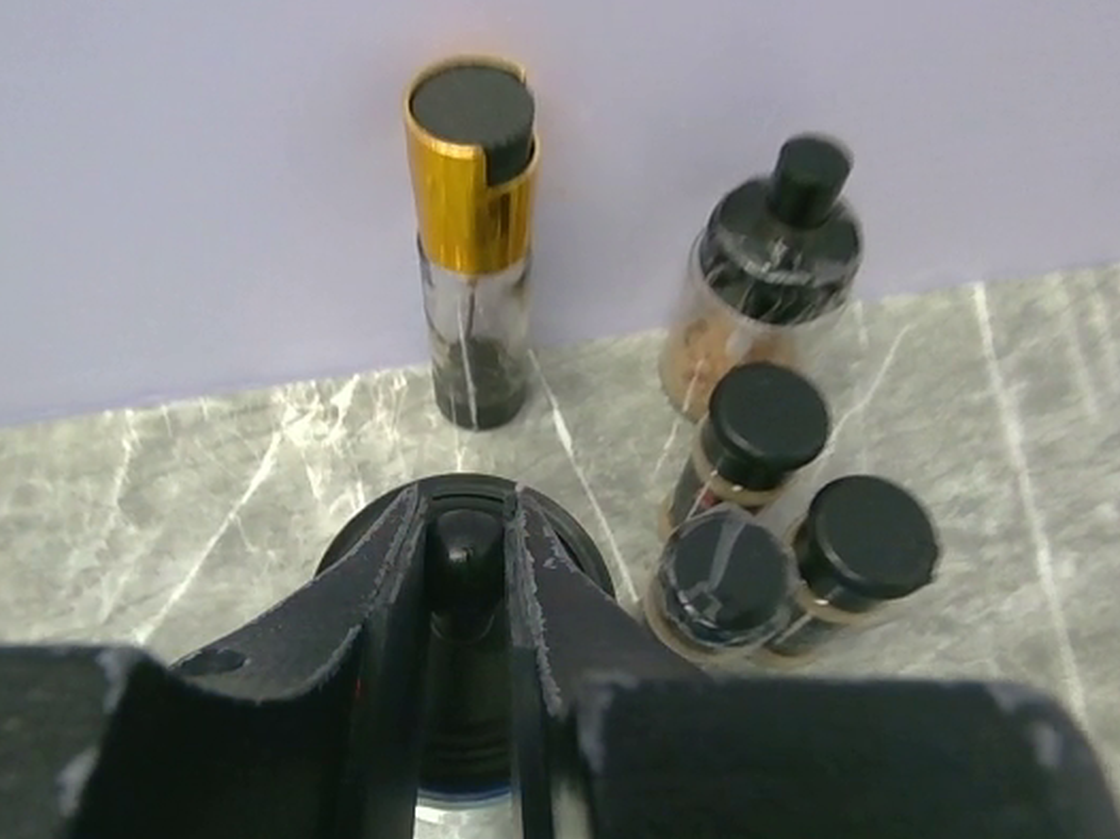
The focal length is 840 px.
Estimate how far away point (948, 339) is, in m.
0.421
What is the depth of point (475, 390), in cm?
36.5
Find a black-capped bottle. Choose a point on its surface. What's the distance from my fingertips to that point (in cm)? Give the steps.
Where the fingertips would meet: at (472, 511), depth ~ 14.9 cm
Black-capped bottle: at (767, 422), depth ~ 27.6 cm
Forward = object depth - fingertip depth = 27.6 - 14.9 = 12.7 cm
Right of the fingertips ~ 9.2 cm
Down from the fingertips ~ -1.4 cm
Total distance = sqrt(forward**2 + right**2 + down**2) = sqrt(12.7**2 + 9.2**2 + (-1.4)**2) = 15.7 cm
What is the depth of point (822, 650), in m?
0.326
